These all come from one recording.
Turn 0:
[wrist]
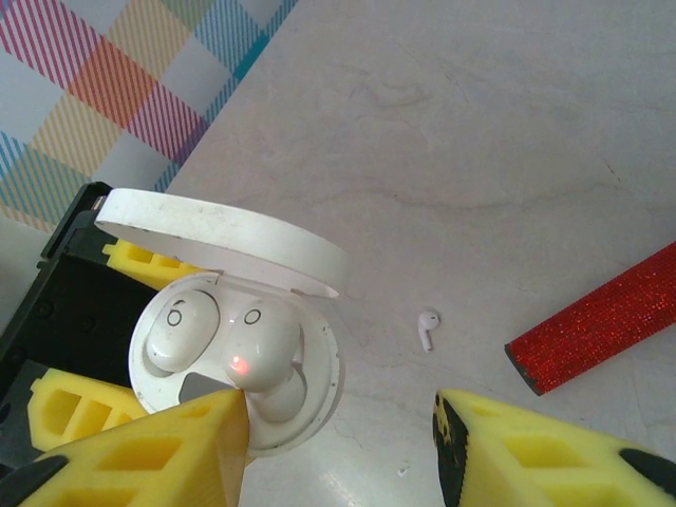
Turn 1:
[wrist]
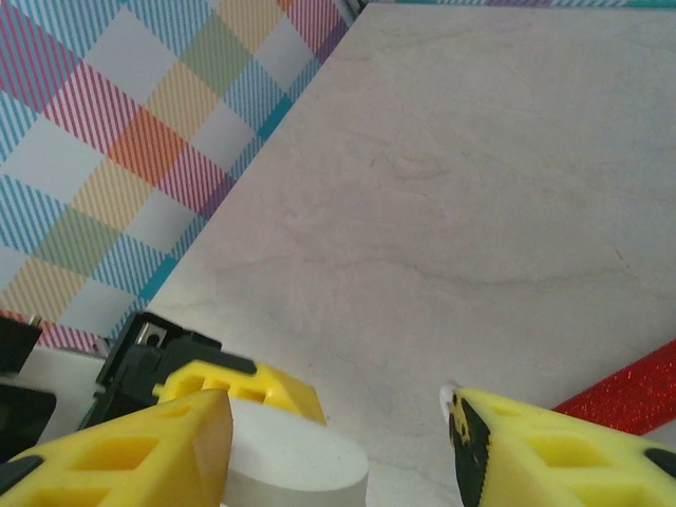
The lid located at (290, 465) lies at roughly 9.0 centimetres from the camera.
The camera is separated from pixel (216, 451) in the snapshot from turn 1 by 8.2 centimetres.
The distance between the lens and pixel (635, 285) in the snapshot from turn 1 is 32.8 centimetres.
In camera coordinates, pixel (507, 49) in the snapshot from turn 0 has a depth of 40.7 centimetres.
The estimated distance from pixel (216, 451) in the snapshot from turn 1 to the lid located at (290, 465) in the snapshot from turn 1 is 1.7 centimetres.
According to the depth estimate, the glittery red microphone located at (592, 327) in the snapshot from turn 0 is 25.6 centimetres from the camera.
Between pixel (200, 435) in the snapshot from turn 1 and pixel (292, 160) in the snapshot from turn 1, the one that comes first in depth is pixel (200, 435) in the snapshot from turn 1.
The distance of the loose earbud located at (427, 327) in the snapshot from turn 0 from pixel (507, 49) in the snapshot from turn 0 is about 28.8 centimetres.
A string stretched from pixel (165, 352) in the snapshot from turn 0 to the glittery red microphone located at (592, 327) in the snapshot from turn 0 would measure 25.6 centimetres.
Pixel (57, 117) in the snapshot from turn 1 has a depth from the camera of 52.7 centimetres.
